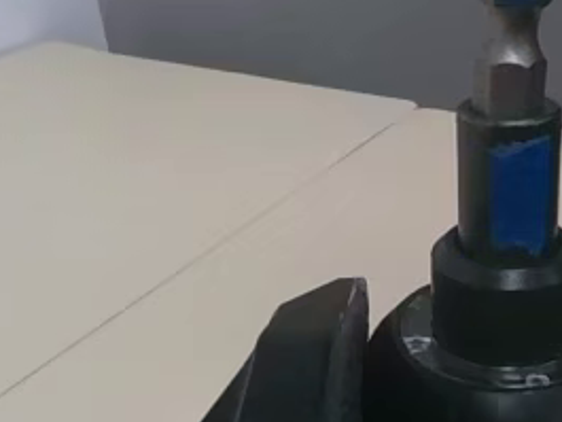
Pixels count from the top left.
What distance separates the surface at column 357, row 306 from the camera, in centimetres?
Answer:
8.8 cm
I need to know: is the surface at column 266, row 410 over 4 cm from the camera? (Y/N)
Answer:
Y
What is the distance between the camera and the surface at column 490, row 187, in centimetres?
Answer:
7.7 cm
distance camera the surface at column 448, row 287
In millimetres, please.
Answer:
80 mm
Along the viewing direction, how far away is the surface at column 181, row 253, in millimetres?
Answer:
423 mm
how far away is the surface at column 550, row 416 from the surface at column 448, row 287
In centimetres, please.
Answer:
1.6 cm
